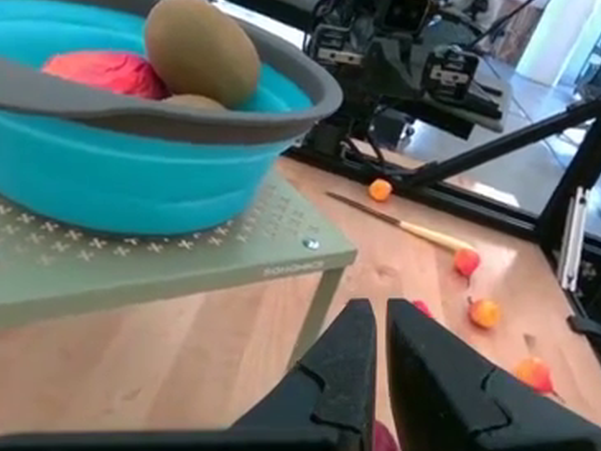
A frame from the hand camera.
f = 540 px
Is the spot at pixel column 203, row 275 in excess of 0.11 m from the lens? Yep.
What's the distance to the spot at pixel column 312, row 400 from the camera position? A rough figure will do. 0.07 m.
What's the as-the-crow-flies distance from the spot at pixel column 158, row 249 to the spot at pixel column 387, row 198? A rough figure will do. 0.56 m.
